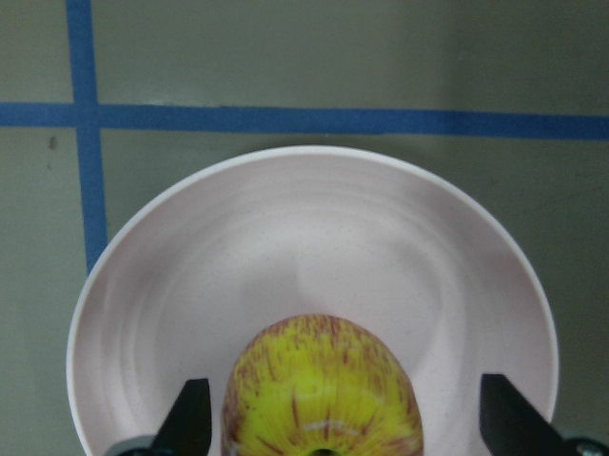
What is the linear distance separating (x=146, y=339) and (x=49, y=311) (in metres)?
0.048

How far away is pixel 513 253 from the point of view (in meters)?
0.166

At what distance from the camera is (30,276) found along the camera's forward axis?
0.196 m

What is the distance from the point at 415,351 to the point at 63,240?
0.164 m

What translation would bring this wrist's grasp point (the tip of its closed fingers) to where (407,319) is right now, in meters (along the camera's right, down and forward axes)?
(0.032, -0.017, 0.036)

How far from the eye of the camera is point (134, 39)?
17.5 centimetres

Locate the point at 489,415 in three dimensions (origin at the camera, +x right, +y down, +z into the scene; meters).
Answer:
(0.057, 0.060, 0.139)

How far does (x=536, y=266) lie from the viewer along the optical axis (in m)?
0.195

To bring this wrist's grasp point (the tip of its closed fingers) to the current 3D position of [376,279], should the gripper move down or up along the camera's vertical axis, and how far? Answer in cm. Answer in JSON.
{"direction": "up", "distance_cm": 3.5}

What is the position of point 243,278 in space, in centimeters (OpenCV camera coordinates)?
(-2.9, 2.3, 19.2)

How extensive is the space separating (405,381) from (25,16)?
0.201 metres

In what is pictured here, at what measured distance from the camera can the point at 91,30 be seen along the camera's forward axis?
0.174 meters

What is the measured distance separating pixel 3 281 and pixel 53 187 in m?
0.051

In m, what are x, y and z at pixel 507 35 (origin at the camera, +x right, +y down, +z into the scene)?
(0.079, -0.076, 0.174)

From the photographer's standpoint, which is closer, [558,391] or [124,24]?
[124,24]

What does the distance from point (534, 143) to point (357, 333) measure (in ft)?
0.356

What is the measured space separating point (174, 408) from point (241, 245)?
77 millimetres

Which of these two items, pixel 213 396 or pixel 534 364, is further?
pixel 213 396

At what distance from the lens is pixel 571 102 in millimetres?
180

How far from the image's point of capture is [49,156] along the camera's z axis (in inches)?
7.27

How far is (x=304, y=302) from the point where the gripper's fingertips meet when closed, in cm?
4.5

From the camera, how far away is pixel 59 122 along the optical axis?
0.596 ft

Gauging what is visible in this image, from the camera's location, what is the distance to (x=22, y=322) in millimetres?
201

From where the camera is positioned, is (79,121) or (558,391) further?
(558,391)

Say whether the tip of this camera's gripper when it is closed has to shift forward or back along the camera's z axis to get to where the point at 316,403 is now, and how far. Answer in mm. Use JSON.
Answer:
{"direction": "back", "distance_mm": 28}
